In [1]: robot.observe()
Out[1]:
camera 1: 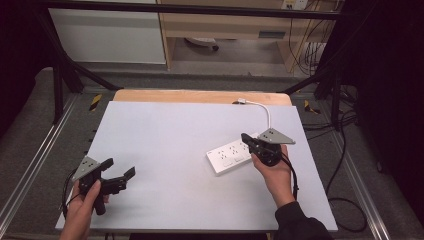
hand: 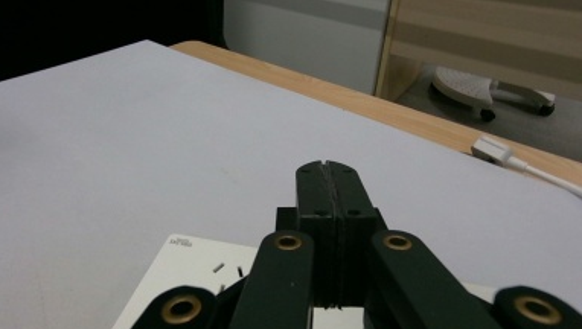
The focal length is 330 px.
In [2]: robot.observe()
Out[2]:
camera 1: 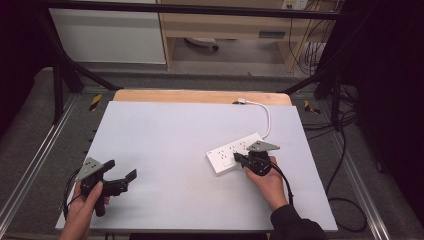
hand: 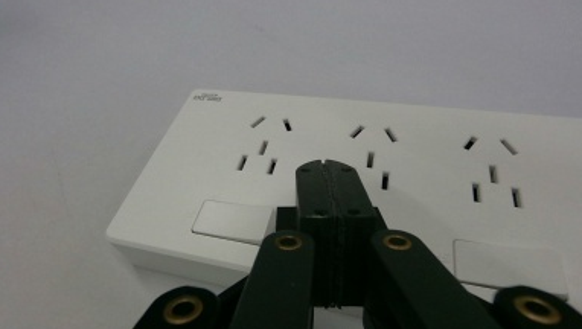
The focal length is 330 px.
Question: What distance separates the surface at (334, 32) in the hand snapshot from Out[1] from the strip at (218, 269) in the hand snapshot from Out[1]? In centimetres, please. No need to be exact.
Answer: Estimated: 145 centimeters.

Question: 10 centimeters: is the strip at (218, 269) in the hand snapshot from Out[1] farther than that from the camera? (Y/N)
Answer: Y

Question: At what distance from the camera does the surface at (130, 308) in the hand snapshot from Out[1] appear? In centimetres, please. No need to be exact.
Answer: I'd estimate 18 centimeters.

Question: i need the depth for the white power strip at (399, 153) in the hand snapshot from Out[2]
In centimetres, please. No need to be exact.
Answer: The white power strip at (399, 153) in the hand snapshot from Out[2] sits about 13 centimeters away.

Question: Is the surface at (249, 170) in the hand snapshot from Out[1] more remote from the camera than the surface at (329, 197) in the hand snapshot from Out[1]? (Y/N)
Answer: Y

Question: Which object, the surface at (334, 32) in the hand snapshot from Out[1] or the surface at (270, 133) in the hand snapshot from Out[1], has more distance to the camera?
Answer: Probably the surface at (334, 32) in the hand snapshot from Out[1].

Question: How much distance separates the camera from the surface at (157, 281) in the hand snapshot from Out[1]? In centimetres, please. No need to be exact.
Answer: Estimated at 19 centimeters.

